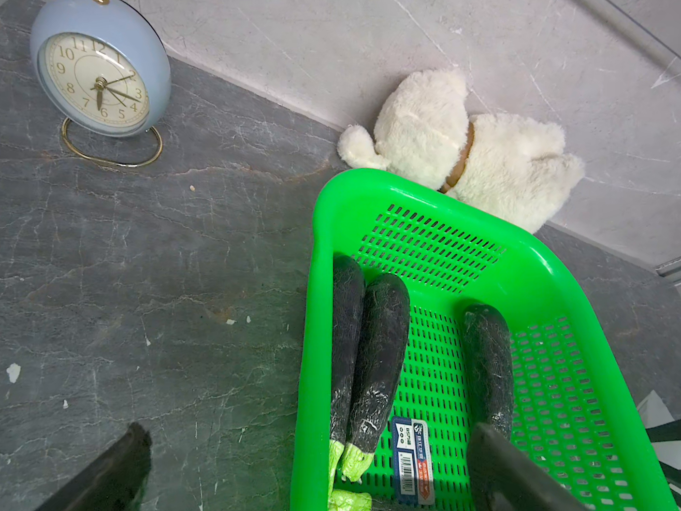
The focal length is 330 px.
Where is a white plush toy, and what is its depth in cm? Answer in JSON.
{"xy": [511, 172], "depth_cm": 36.7}
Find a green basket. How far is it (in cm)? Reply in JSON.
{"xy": [463, 257], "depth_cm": 30.9}
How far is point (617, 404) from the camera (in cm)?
24.4
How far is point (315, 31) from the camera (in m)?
0.368
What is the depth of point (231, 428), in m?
0.221
